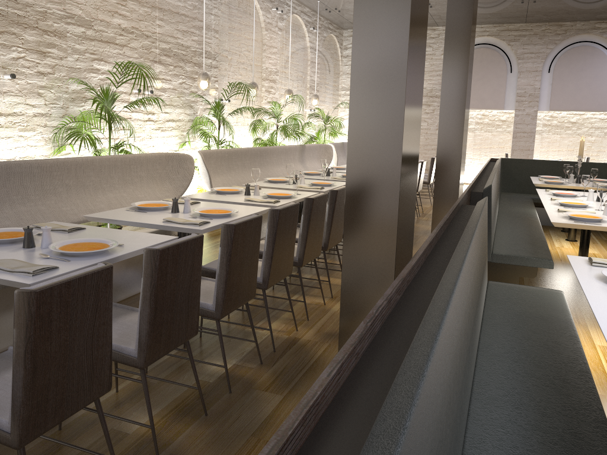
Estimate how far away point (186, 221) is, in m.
3.40
